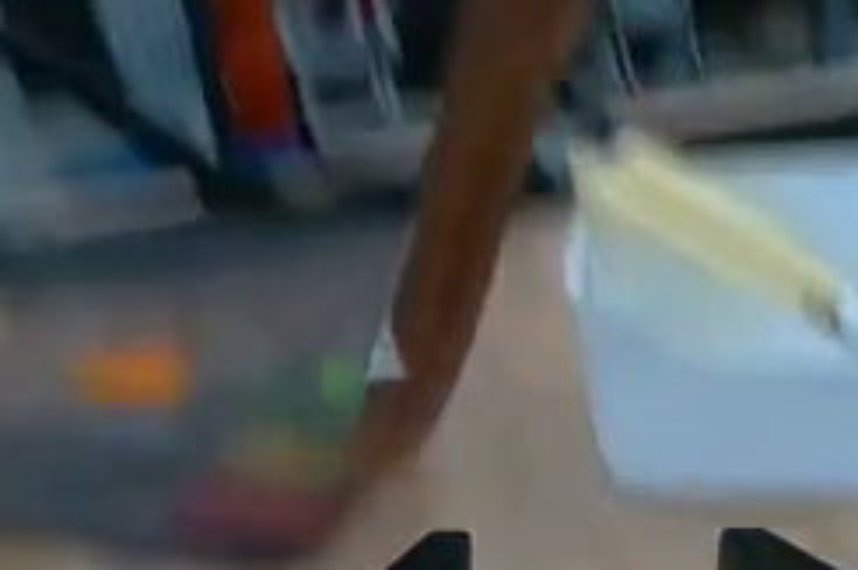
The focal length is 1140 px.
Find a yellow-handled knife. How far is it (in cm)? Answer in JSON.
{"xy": [716, 236], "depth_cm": 44.4}
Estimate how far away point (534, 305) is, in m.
0.573
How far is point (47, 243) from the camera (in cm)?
68.0
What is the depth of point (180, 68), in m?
2.515
